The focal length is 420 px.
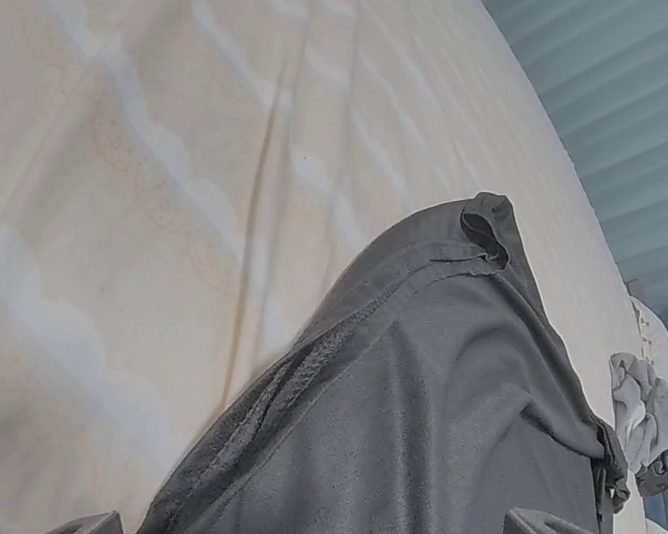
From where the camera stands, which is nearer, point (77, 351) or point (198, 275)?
point (77, 351)

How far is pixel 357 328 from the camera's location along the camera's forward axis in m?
0.181

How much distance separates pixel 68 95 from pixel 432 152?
272 mm

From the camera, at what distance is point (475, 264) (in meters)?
0.306

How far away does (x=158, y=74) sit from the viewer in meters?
0.158

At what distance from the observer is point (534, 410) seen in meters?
0.306

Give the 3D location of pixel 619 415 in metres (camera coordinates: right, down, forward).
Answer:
(0.486, 0.238, 0.600)

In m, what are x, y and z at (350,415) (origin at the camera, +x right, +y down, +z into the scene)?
(0.008, 0.062, 0.168)

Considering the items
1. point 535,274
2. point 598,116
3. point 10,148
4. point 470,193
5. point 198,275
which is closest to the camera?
point 10,148

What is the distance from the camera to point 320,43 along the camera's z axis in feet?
0.839

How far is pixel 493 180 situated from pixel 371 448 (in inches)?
14.05

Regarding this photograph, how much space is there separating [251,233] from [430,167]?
197 mm

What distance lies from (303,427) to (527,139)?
2.358ft

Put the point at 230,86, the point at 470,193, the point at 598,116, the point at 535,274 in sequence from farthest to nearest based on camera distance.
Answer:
1. the point at 598,116
2. the point at 535,274
3. the point at 470,193
4. the point at 230,86

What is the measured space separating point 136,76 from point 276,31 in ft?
0.345

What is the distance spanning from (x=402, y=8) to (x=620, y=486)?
62.7 cm

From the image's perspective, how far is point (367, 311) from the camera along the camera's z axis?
0.624 ft

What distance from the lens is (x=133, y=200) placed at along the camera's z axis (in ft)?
0.441

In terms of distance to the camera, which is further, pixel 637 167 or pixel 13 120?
pixel 637 167

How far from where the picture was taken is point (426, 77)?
394mm

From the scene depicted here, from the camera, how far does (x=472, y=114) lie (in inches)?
18.75

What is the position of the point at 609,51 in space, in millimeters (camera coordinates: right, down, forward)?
(974, -782, 1267)

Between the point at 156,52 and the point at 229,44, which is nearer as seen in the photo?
the point at 156,52
